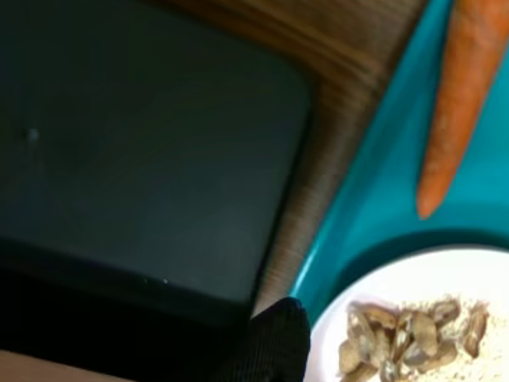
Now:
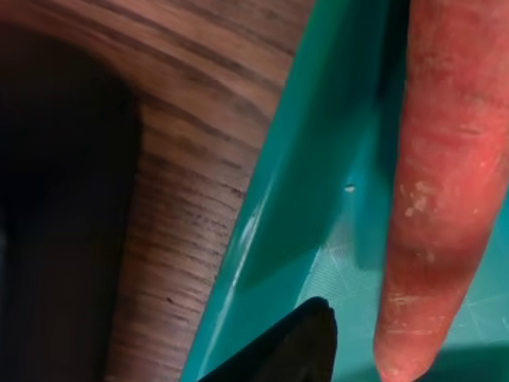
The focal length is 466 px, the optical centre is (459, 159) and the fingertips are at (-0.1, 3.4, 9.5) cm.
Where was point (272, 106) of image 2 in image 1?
[379, 86]
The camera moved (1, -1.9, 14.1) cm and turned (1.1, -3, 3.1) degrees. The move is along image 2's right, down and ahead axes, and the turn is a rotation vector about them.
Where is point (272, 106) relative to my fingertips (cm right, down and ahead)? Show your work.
Same point in image 1: (379, 86)
Lens distortion: small
With the camera's turn undone = (379, 86) rotated by (-1.1, 3, -3.1) degrees = (401, 99)
Shift in x = 401 - 272 = 129 px
Pixels from centre = 401 - 459 = -58 px
Depth = (focal length * move right - pixels from centre * move ahead) / shift = (466 * 1 - (-58) * 14.1) / 129 = (466 - (-817.8)) / 129 = 1283.8 / 129 = 10.0 cm
Right of the camera = (x - centre x) * depth / focal length = (272 - 459) * 10.0 / 466 = -4.0 cm
Down from the camera = (y - centre y) * depth / focal length = (106 - 159) * 10.0 / 466 = -1.1 cm
Offset = (right, down, depth) - fingertips = (-4.0, -1.1, 10.0) - (-0.1, 3.4, 9.5) = (-3.9, -4.5, 0.5) cm
Between the fingers? no
